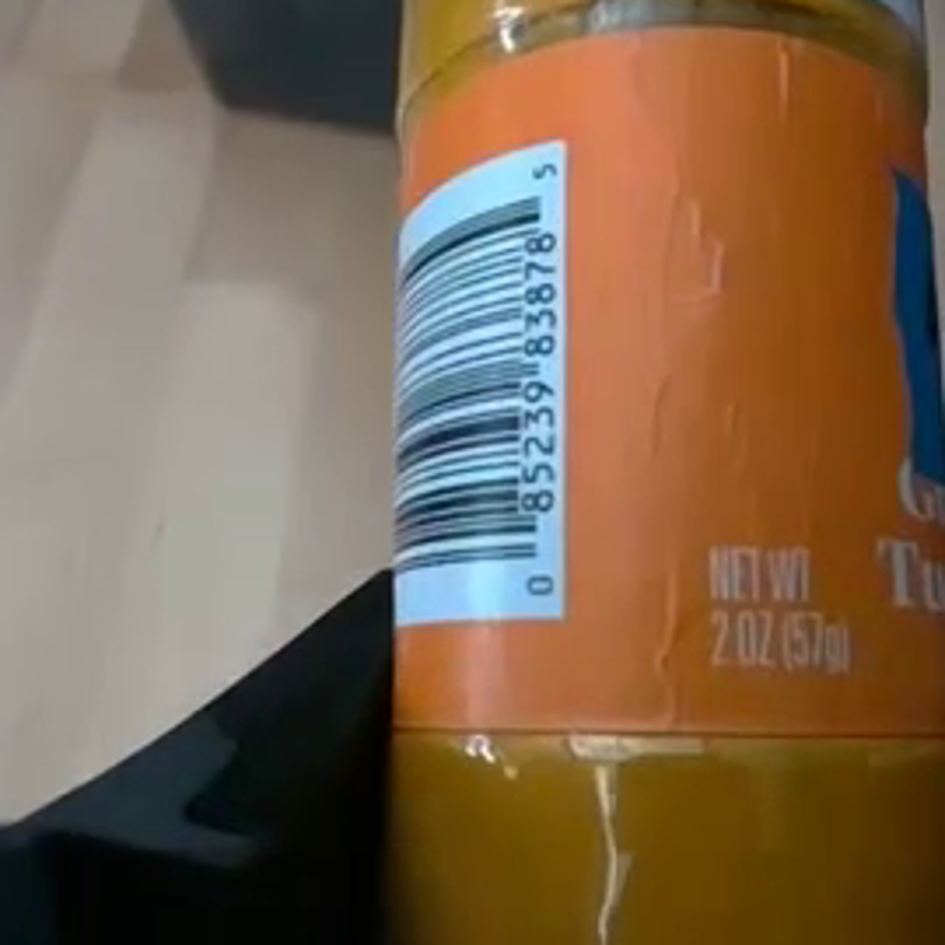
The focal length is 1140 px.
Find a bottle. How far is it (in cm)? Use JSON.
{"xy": [663, 386], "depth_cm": 7.3}
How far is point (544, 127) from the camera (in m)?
0.080
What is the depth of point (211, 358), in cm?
36.2
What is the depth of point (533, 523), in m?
0.074
